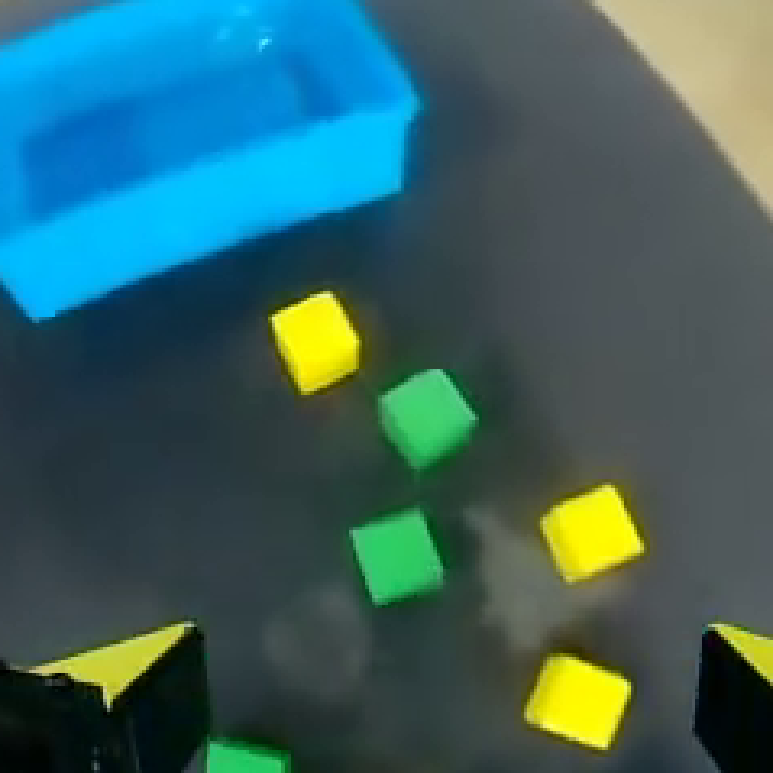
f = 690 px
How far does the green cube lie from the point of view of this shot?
26.3 centimetres.
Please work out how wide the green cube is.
3.2 centimetres.
